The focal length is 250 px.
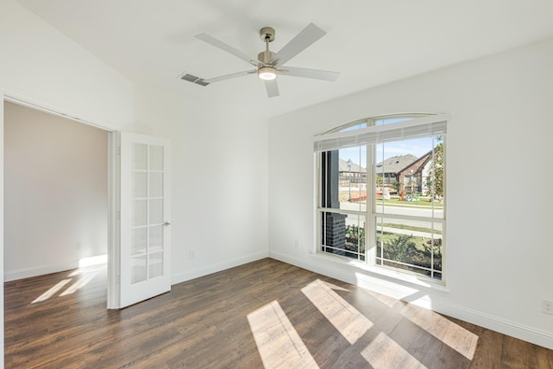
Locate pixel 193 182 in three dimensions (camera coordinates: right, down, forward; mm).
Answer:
(-1294, -28, 3864)

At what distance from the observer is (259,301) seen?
3.14m

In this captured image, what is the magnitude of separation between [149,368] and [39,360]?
96 centimetres

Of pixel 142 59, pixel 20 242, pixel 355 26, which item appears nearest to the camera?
pixel 355 26

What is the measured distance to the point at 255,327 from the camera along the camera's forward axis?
101 inches

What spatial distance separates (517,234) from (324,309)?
2094mm

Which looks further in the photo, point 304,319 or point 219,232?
point 219,232

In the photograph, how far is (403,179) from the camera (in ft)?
10.8

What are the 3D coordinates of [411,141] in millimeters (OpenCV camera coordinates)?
(1729, -549, 3200)

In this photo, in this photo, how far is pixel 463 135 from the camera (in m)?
2.73

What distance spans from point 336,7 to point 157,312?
3.48 metres

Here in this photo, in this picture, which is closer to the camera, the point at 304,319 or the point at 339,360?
the point at 339,360

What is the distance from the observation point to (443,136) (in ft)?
9.58

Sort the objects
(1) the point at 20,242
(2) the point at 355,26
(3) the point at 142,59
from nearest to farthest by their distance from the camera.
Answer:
(2) the point at 355,26, (3) the point at 142,59, (1) the point at 20,242

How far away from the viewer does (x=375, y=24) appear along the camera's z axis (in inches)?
80.9

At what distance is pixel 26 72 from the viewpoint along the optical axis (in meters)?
1.81

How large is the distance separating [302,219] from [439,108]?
8.29 ft

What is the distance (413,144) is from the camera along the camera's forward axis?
3.19 meters

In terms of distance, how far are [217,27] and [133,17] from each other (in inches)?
25.5

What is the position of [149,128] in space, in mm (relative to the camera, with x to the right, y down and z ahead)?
(-1739, -768, 3388)

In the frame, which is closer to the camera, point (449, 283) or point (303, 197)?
point (449, 283)

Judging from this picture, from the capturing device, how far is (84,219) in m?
4.31

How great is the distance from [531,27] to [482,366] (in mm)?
2840
